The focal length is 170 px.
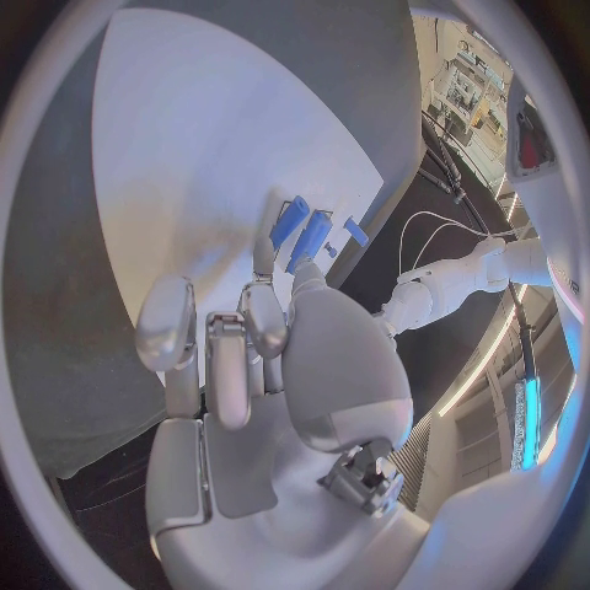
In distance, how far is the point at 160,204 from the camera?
66 millimetres

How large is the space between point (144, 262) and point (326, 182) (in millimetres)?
170

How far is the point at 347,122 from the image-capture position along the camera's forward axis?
116 mm

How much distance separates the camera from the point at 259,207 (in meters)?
0.121

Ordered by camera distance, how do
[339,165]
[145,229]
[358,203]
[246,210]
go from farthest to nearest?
[358,203] → [339,165] → [246,210] → [145,229]

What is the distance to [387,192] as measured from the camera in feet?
1.147

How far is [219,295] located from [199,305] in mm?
22

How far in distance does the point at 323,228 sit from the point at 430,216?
2.338ft

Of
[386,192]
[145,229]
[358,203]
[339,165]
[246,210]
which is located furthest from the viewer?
[386,192]

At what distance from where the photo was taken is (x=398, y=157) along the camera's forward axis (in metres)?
0.256

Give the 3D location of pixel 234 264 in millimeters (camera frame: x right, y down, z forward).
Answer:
(-50, -21, 143)

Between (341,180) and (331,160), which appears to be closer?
(331,160)

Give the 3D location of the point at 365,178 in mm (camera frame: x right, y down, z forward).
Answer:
(116, -141, 214)

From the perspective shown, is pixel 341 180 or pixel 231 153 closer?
pixel 231 153

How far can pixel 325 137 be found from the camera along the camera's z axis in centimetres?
11.3

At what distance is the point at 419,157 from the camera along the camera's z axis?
1.250 feet

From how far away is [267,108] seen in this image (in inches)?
2.80

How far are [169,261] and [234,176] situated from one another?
0.061 metres

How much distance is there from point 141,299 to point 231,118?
0.108 metres

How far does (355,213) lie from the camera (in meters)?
0.278

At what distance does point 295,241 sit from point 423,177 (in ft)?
2.450

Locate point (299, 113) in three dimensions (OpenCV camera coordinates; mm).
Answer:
(7, -96, 85)
